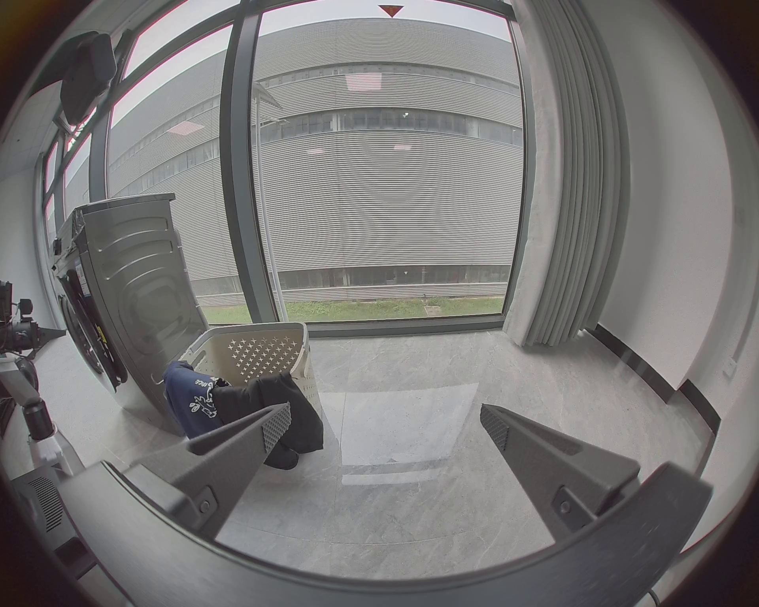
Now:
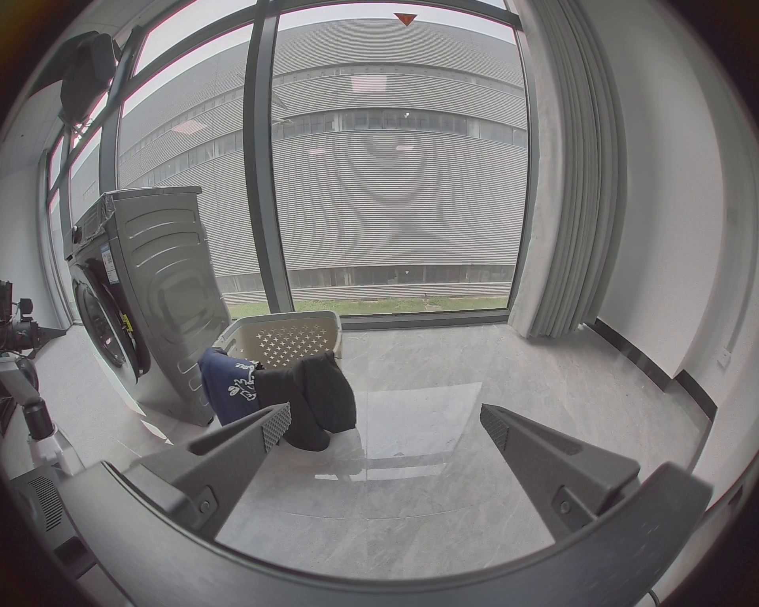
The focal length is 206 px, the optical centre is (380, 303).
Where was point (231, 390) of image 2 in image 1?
[192, 407]
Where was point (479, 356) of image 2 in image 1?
[469, 367]
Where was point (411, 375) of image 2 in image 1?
[393, 388]
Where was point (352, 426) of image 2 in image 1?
[320, 447]
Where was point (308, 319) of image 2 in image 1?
[278, 330]
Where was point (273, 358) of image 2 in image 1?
[246, 369]
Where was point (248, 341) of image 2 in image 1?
[218, 352]
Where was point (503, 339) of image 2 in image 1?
[496, 348]
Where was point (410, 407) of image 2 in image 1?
[388, 425]
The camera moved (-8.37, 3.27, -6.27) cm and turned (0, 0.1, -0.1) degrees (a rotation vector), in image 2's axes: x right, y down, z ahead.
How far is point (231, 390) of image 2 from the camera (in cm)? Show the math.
Same point in image 1: (192, 407)
Lens distortion: too large to triangulate
Estimated depth ≈ 41.5 cm
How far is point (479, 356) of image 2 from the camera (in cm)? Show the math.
Same point in image 1: (469, 367)
Lens distortion: too large to triangulate
Estimated depth ≈ 95.6 cm
